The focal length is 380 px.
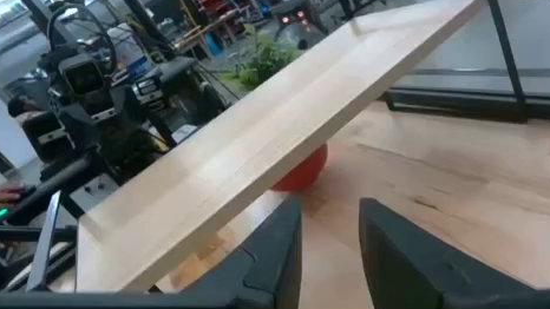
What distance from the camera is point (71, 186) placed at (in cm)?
116.0

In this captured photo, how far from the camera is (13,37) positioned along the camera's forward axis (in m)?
3.755

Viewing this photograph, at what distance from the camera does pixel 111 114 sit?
53.4cm

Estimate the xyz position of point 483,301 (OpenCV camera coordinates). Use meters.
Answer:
(0.027, 0.019, 0.048)

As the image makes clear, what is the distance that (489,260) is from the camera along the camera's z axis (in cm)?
28.5

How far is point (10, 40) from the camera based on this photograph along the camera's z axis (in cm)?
375.4

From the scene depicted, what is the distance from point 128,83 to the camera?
583 mm

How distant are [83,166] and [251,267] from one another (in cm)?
122.8

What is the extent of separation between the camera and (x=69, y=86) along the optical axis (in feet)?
1.747

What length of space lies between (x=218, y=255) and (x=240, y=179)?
24.5 cm

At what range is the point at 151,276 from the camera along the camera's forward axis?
24.0 cm

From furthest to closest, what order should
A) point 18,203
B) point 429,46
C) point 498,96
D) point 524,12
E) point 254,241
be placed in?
point 524,12 → point 18,203 → point 498,96 → point 429,46 → point 254,241

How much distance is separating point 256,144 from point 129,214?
0.423ft

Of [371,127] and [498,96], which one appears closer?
[498,96]

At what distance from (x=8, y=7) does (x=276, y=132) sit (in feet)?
14.517

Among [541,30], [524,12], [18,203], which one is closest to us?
[18,203]

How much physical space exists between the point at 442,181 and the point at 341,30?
0.232m

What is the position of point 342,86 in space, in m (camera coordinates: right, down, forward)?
(0.057, -0.057, 0.318)

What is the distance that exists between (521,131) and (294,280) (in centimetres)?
39.1

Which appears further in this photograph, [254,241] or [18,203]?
[18,203]

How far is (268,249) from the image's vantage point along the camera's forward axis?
7.4 cm

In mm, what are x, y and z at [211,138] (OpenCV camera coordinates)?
(-64, -16, 393)

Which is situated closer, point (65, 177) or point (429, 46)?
point (429, 46)
